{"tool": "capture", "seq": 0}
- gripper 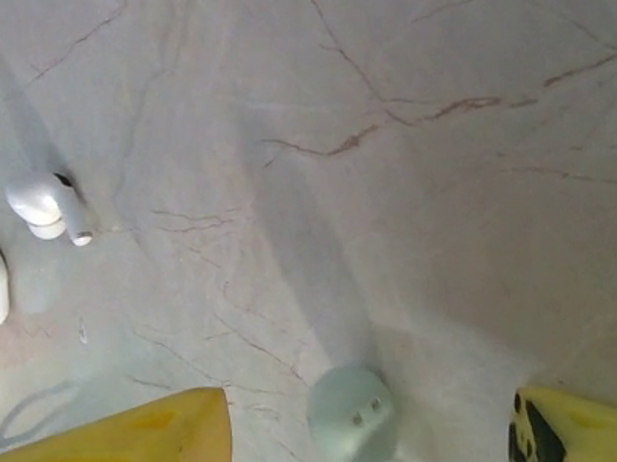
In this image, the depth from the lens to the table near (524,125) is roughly 8 centimeters.
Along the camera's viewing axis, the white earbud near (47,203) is 19 centimeters out.
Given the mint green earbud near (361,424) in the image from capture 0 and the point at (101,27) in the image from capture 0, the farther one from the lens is the point at (101,27) in the image from capture 0.
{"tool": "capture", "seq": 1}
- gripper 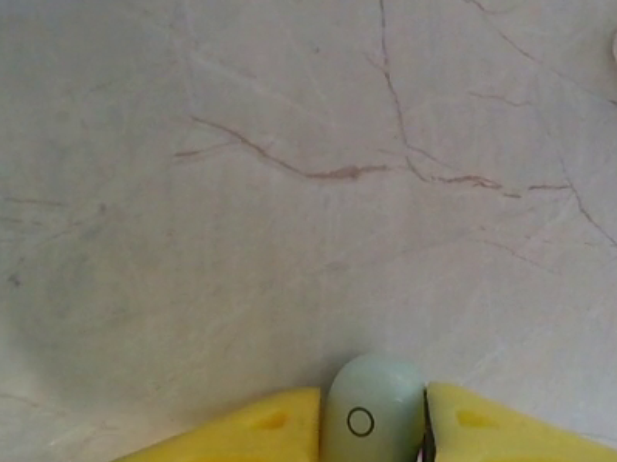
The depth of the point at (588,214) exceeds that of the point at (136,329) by 3 centimeters.
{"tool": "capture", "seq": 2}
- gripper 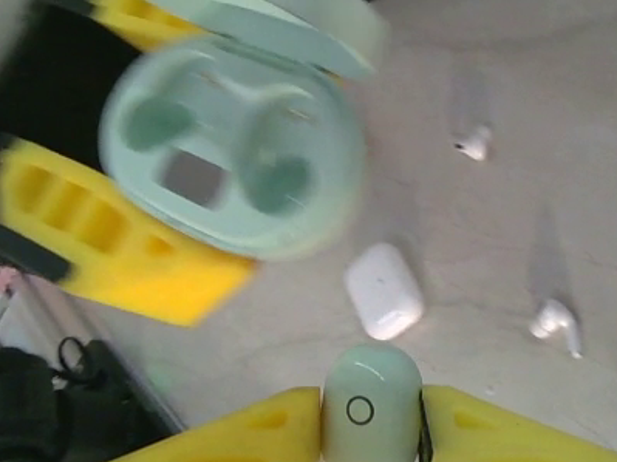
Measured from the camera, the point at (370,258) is 40 centimeters away.
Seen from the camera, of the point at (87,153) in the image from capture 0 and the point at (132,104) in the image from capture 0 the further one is the point at (87,153) in the image from capture 0.
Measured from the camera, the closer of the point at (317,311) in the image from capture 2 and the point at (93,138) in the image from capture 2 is the point at (93,138) in the image from capture 2.
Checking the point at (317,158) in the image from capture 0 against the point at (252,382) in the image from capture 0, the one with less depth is the point at (317,158) in the image from capture 0.
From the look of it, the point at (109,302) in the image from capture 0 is 20 centimeters from the camera.
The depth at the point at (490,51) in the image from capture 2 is 40 centimeters.
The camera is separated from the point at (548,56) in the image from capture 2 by 37 centimeters.
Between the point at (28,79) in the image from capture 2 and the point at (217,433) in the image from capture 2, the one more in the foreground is the point at (217,433) in the image from capture 2.
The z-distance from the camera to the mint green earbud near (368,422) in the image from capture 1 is 9 centimeters.
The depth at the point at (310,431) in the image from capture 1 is 8 centimeters.
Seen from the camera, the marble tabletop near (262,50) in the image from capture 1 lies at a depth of 8 centimeters.
